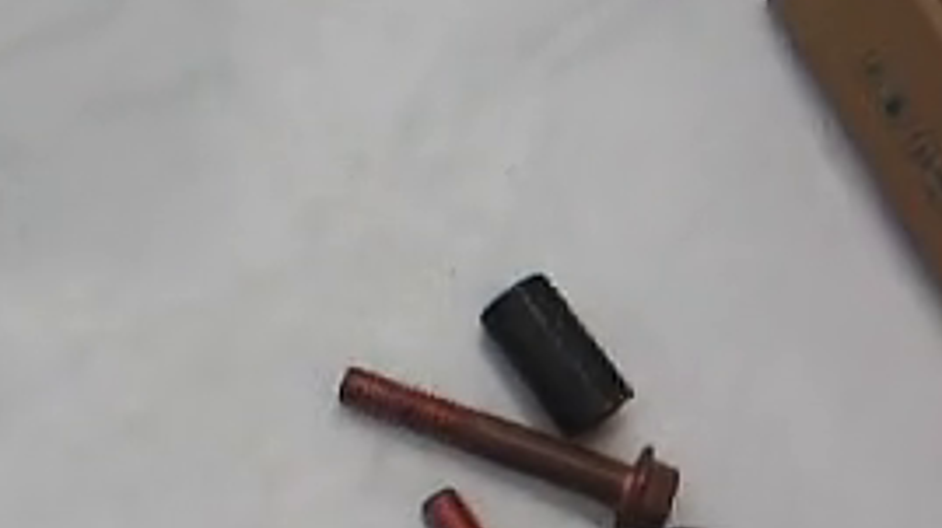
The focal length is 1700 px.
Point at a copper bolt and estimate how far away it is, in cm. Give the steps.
Position in the image: (639, 491)
Opposite edges: (355, 411), (672, 499)
Apparent size = sqrt((672 - 355)**2 + (499 - 411)**2) = 329 px
Real size ~ 7.0 cm
Depth = focal length * real size / apparent size = 1700 * 7.0 / 329 = 36.2 cm
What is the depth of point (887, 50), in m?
0.372
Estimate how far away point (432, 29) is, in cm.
39.3
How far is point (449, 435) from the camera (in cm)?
36.0
